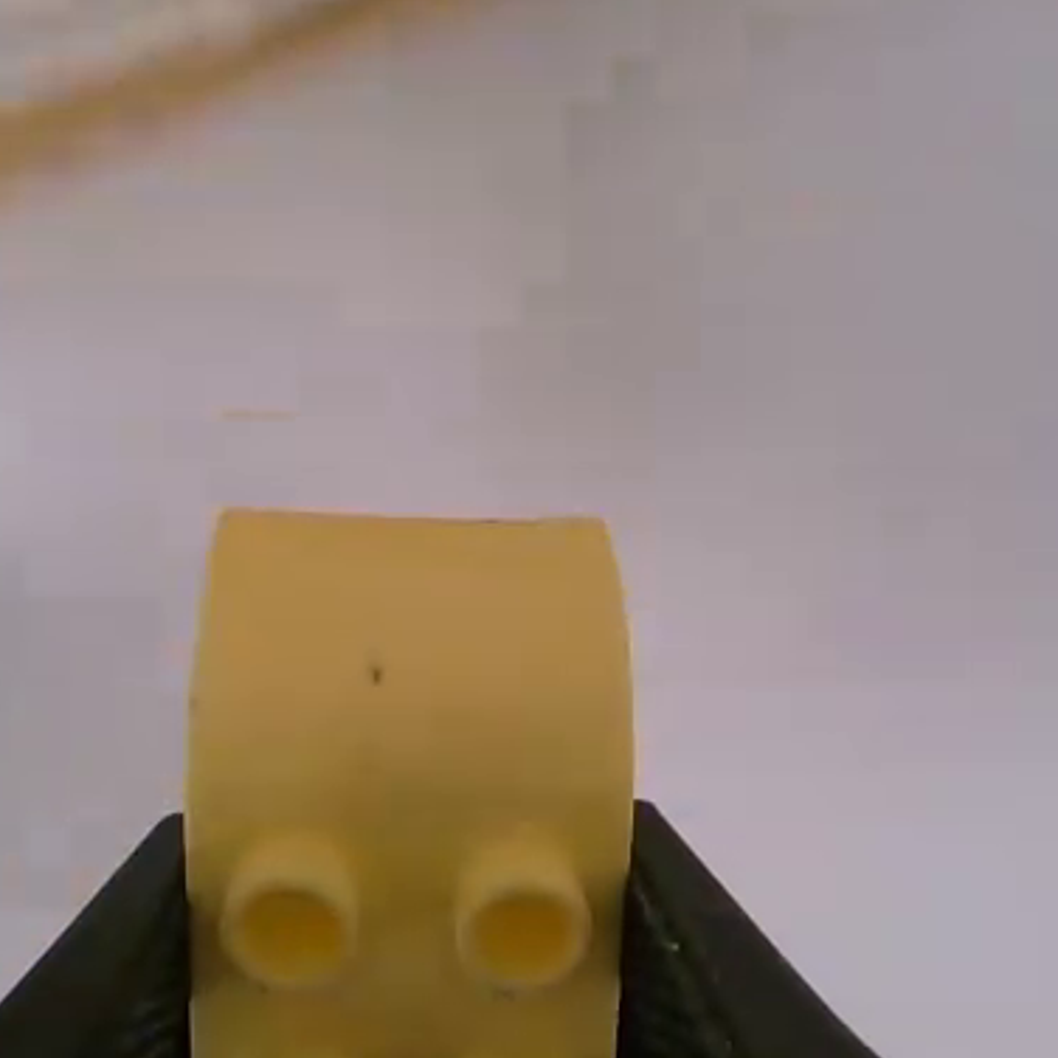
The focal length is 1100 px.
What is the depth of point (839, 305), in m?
0.182
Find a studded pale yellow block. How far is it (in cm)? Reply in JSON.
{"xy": [415, 783], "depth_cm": 8.1}
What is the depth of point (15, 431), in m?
0.208
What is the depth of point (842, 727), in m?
0.201
